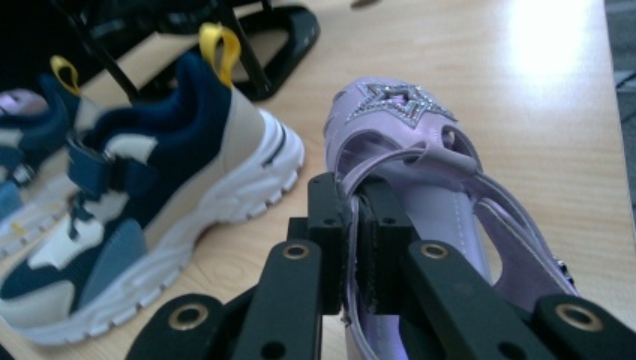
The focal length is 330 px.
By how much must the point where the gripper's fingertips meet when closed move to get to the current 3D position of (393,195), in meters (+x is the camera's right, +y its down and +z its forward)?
(0.012, -0.002, -0.022)

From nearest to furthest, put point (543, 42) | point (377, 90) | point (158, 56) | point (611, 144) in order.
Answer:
point (377, 90)
point (611, 144)
point (543, 42)
point (158, 56)

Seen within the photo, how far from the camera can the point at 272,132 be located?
232 mm

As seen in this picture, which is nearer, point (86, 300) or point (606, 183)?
point (606, 183)

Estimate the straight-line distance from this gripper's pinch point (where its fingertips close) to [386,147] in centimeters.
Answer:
2.5

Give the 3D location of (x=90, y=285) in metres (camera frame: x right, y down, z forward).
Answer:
(-0.138, 0.065, 0.198)

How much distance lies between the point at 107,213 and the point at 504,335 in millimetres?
206

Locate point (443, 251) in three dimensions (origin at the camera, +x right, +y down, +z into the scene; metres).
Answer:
(0.027, 0.016, 0.070)

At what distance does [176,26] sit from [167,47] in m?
0.395

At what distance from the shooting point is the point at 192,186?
0.205 metres

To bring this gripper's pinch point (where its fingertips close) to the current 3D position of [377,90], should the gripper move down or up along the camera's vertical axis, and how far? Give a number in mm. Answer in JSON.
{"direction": "up", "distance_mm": 50}

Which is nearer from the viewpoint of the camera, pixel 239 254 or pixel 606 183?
pixel 606 183

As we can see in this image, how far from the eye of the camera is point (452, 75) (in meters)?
0.276

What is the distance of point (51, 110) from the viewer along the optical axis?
30.6 centimetres

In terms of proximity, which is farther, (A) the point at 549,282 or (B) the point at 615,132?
(B) the point at 615,132

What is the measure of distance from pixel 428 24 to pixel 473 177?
11.69 inches

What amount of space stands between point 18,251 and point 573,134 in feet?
1.563

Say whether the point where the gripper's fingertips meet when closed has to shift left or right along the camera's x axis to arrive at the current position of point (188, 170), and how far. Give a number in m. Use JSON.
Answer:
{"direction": "left", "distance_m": 0.087}

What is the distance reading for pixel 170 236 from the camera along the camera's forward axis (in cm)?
21.4

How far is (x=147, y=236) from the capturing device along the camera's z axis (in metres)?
0.203

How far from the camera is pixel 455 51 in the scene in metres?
0.298

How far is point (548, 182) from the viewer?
0.181 meters

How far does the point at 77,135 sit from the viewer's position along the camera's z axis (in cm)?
19.5

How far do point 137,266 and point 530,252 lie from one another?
212mm

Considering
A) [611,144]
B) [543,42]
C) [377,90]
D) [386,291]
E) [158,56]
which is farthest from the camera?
[158,56]

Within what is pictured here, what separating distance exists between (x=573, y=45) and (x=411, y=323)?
287mm

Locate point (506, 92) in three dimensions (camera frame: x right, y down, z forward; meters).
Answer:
(0.140, -0.065, 0.241)
